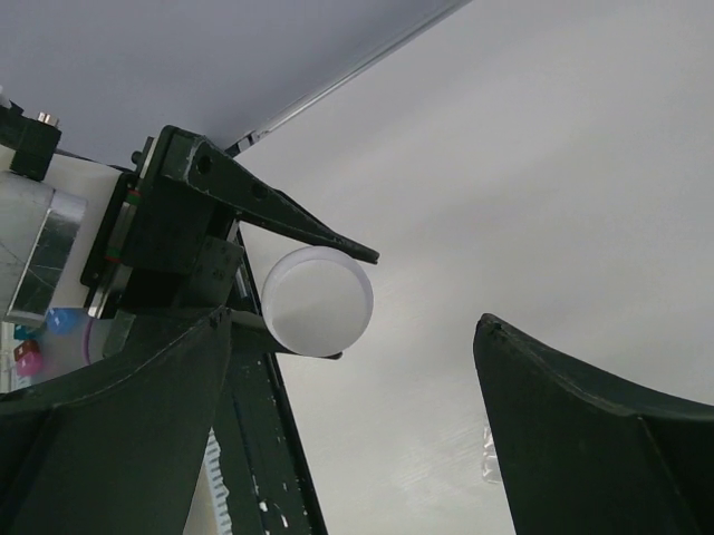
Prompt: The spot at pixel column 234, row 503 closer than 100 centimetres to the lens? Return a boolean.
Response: True

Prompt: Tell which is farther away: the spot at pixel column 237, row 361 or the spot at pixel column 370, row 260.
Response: The spot at pixel column 237, row 361

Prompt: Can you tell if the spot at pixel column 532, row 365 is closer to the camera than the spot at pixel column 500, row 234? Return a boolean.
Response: True

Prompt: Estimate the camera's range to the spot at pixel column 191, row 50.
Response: 65.2 centimetres

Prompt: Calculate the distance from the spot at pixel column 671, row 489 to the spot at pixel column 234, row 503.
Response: 58.9 centimetres

